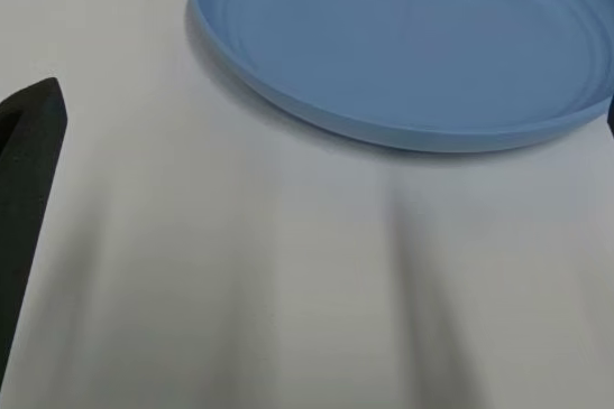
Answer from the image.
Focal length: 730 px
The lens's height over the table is 18.3 cm.
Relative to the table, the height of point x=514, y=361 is 0.0 cm.
